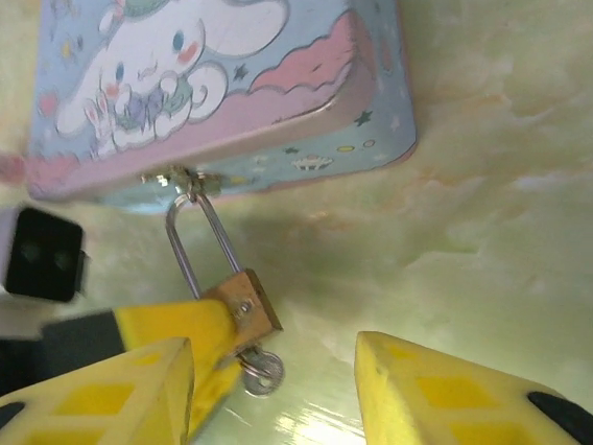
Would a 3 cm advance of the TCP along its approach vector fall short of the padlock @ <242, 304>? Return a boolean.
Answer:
True
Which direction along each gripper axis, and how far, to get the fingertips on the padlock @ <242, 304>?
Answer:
Left: 1.0 cm, down: 2.5 cm, forward: 4.8 cm.
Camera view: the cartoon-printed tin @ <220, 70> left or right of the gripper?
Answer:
Left.
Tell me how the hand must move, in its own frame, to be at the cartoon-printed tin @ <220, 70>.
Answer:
Left: 1.7 cm, up: 5.3 cm, forward: 7.4 cm.
